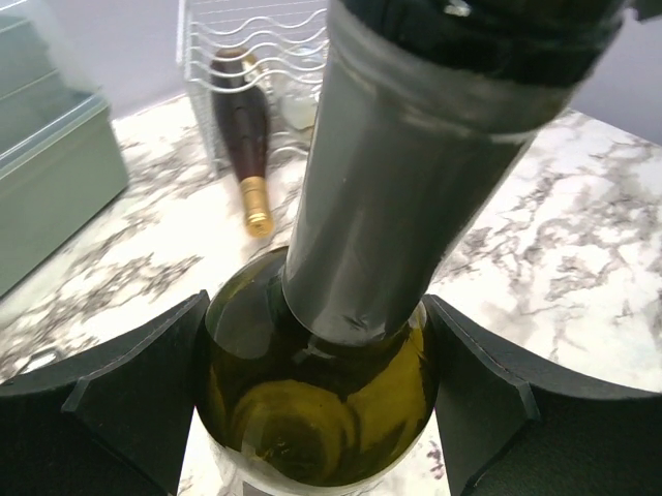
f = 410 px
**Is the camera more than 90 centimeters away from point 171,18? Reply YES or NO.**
NO

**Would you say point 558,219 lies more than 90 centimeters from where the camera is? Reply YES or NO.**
NO

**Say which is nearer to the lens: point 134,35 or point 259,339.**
Point 259,339

